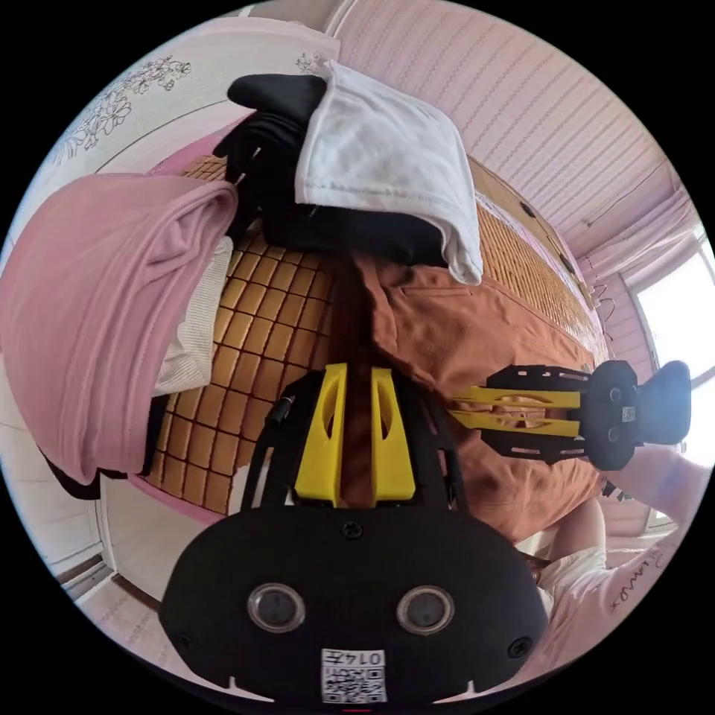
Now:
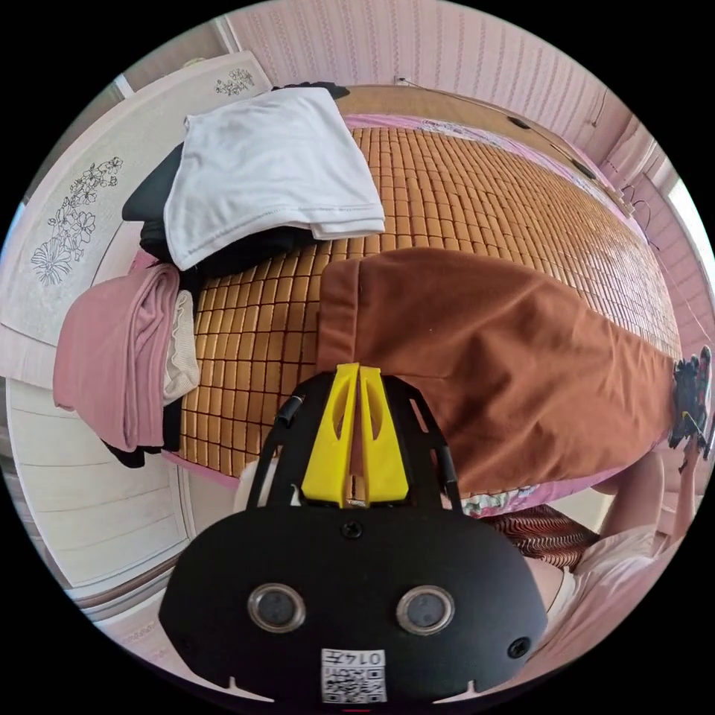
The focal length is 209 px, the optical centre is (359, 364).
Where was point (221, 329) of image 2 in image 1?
[260, 310]
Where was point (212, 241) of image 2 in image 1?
[374, 194]
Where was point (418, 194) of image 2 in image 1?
hidden
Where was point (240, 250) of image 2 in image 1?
[356, 226]
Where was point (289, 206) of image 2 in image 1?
[462, 223]
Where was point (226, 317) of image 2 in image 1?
[272, 297]
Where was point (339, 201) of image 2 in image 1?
[473, 240]
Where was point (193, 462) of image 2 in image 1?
[176, 495]
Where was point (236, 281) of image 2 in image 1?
[292, 257]
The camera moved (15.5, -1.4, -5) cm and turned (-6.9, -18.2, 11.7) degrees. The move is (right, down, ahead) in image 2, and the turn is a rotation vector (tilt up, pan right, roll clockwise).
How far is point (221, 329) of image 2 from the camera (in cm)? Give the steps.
Match in image 1: (260, 310)
Lens distortion: too large to triangulate
Depth ≈ 26.6 cm
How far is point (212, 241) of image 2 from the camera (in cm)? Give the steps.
Match in image 1: (374, 194)
Lens distortion: too large to triangulate
Depth ≈ 14.4 cm
